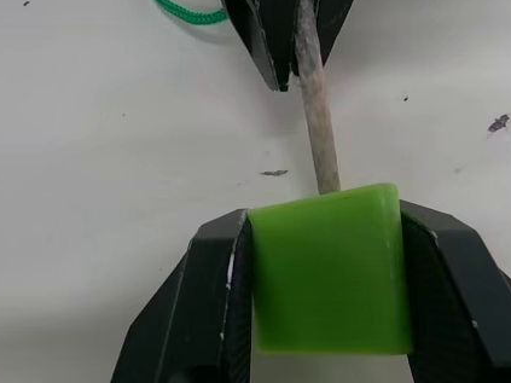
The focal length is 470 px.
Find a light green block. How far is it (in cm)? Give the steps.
Pixel: (331, 268)
Edge pixels: (321, 196), (335, 353)
Size in the image = √((335 - 321)² + (353 - 196)²) = 158 px
Physical size ≈ 2.8 cm
Distance = focal length · physical size / size in the image = 470 · 2.8 / 158 = 8.3 cm
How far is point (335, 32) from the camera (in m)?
0.096
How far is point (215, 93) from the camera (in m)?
0.116
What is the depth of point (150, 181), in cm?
10.9
